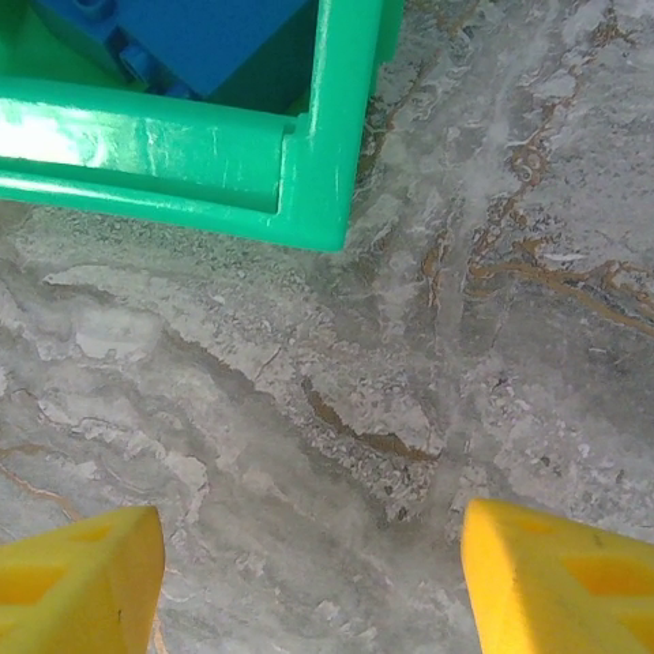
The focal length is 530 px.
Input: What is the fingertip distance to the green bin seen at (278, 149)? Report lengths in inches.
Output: 2.9 in.
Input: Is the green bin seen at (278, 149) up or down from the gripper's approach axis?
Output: Up.
